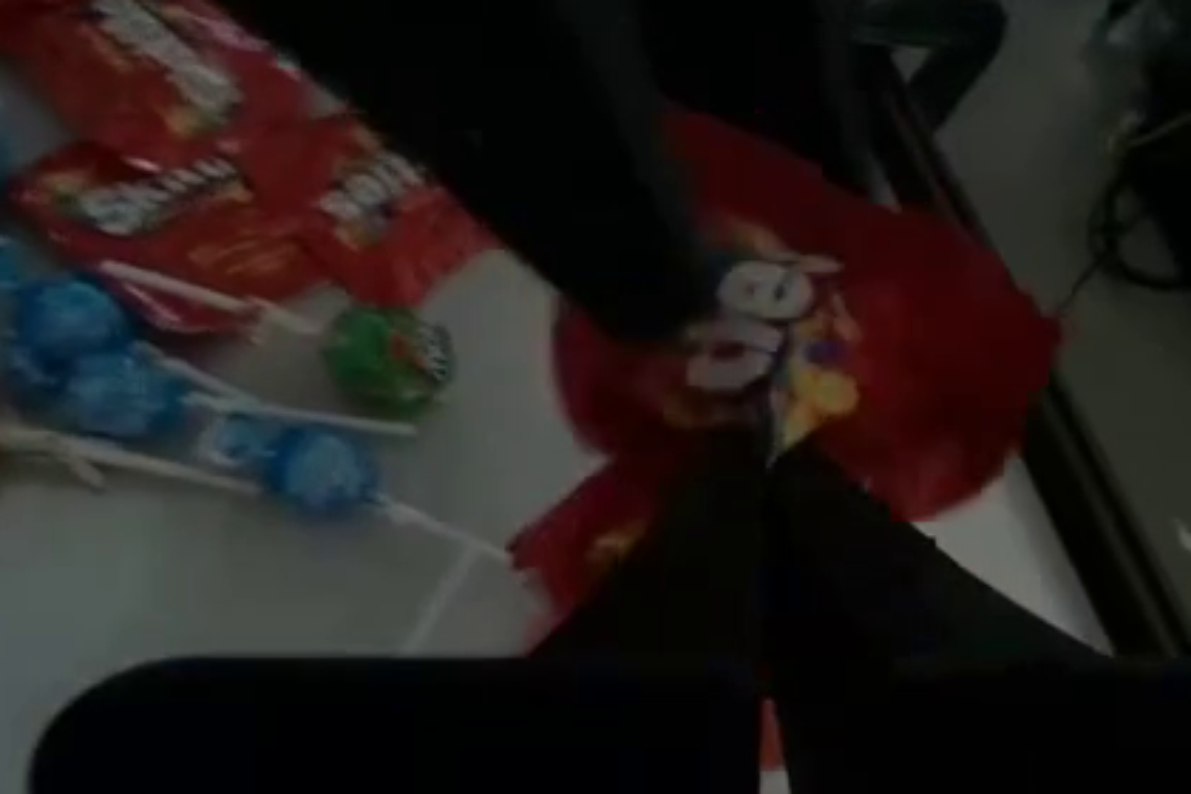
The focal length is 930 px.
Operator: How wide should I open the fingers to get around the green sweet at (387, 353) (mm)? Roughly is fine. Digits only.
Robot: 32
